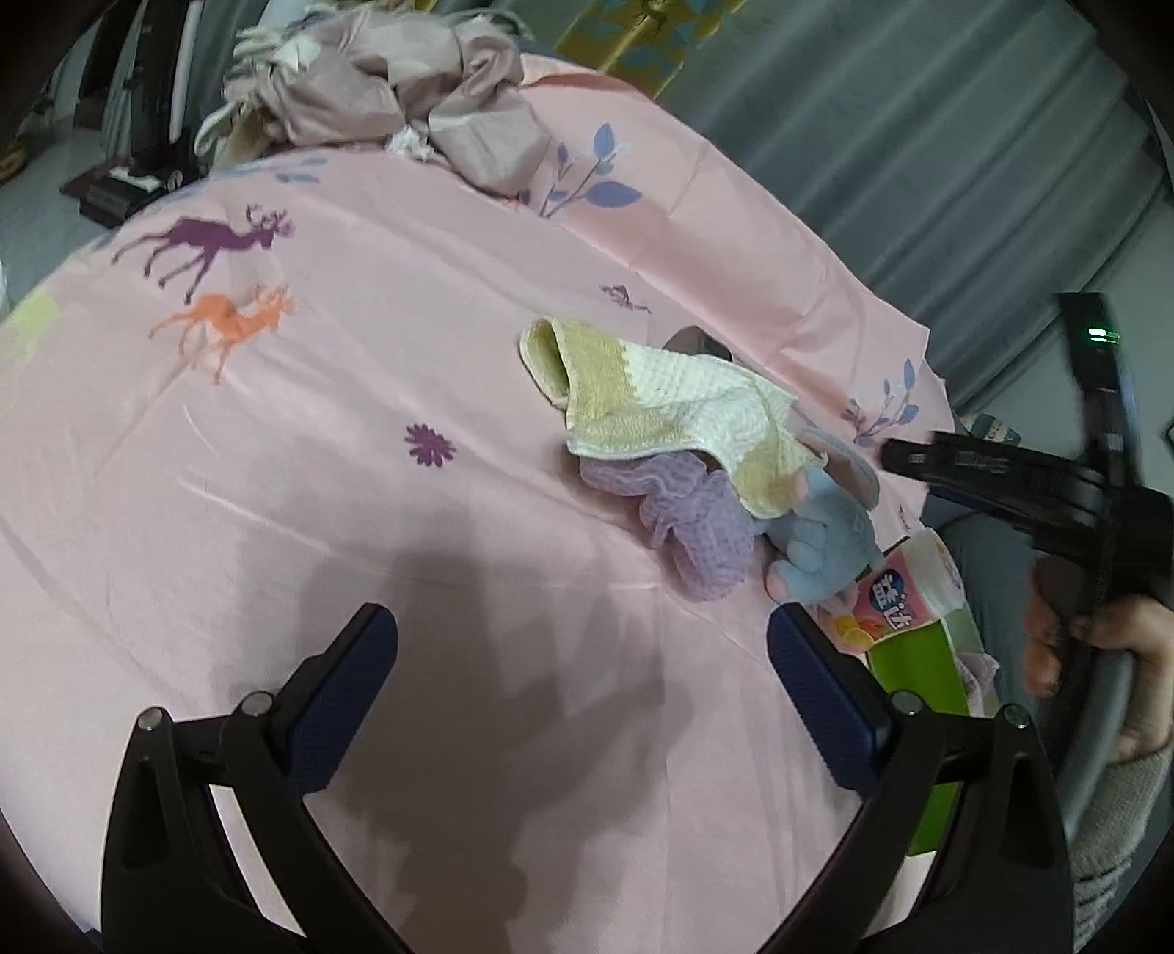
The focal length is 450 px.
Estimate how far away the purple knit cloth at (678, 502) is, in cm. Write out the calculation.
Physical span ≈ 3.8 cm
Opposite edges: (650, 530), (712, 471)
Span in pixels = √((712 − 650)² + (530 − 471)²) = 86 px
Distance from the camera = focal length × physical span ÷ span in pixels = 450 × 3.8 ÷ 86 = 19.9 cm
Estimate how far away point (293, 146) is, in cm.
26.2
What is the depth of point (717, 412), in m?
0.205
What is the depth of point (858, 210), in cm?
79.5
